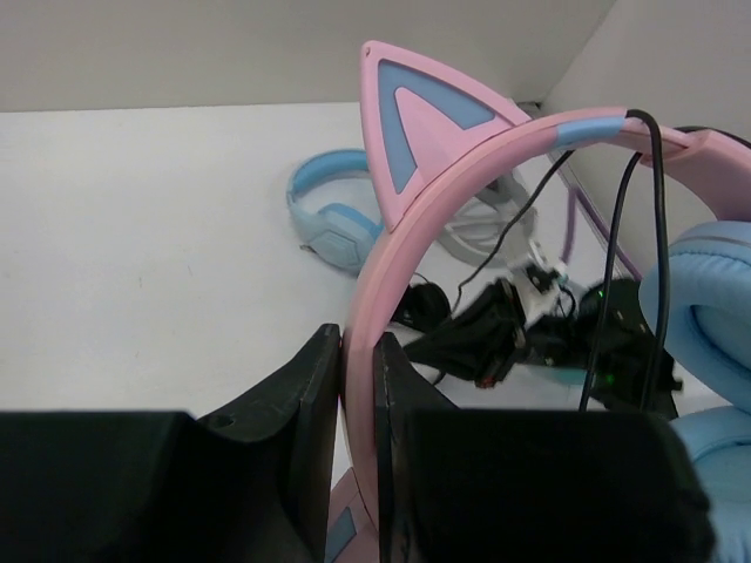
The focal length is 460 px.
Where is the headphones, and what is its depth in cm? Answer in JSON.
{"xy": [441, 134], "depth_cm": 13.0}
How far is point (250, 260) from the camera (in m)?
0.668
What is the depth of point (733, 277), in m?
0.148
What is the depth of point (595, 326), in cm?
40.9
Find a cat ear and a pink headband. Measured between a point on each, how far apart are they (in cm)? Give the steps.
Cat ear: at (426, 114), depth ≈ 12.9 cm
Pink headband: at (454, 158), depth ≈ 13.0 cm
Difference in the image plane ≈ 1.5 cm
Depth difference = 13.0 − 12.9 = 0.1 cm
Total distance = √(difference in the image plane² + depth difference²) = √(1.5² + 0.1²) = 1.5 cm
